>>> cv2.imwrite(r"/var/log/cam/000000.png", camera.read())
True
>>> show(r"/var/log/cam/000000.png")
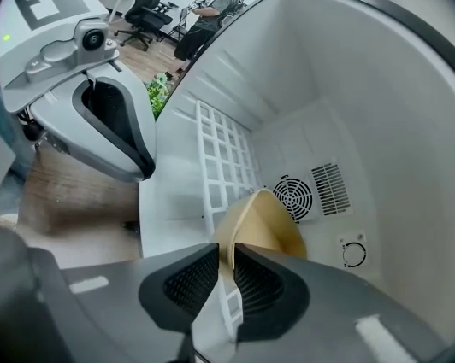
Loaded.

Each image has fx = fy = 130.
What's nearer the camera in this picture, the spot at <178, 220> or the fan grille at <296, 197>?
The fan grille at <296, 197>.
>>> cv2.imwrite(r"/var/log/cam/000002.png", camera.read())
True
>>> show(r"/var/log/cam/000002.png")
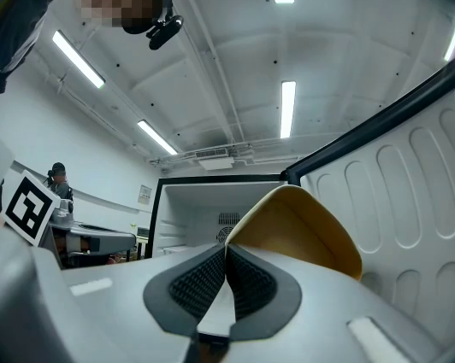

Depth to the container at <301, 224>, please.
Approx. 14.0cm.
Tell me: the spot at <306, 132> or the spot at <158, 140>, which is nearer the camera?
The spot at <158, 140>.
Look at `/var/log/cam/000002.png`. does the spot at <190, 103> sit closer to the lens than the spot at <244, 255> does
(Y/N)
N.
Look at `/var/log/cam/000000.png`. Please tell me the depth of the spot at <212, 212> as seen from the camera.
Approx. 14.9cm.
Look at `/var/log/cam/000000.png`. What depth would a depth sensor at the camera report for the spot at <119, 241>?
Approx. 23.7cm.
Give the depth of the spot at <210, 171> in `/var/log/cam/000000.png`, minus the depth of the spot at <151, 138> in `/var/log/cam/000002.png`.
-295.1cm.
